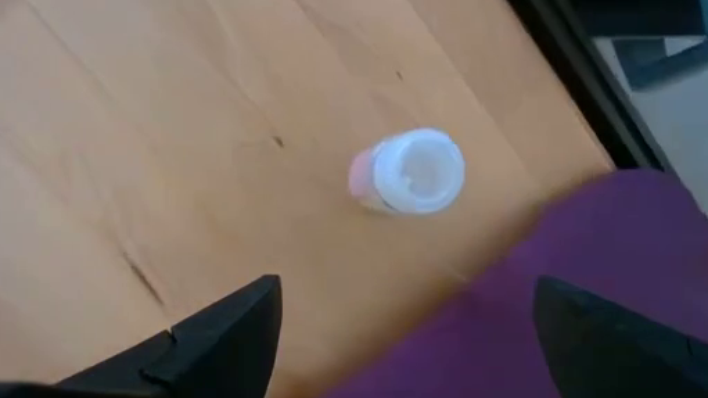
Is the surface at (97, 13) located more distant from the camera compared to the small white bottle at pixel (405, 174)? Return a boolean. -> true
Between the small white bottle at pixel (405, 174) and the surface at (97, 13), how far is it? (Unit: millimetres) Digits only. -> 156
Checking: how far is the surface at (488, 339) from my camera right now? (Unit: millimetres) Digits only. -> 211
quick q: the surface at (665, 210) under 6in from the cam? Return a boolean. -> false
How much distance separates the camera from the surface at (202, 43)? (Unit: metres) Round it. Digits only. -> 0.21
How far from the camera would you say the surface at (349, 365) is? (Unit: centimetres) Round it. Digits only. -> 22
